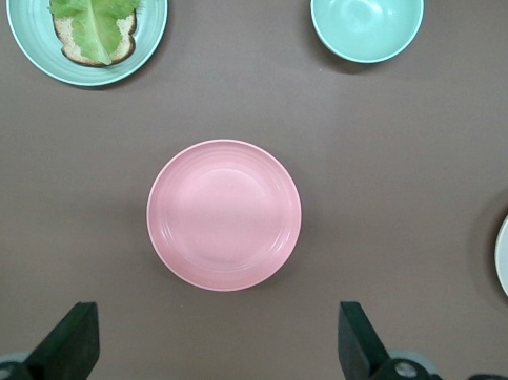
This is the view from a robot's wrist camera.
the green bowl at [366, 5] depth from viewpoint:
20.3 inches
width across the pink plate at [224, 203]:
7.8 inches
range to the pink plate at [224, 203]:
21.5 inches
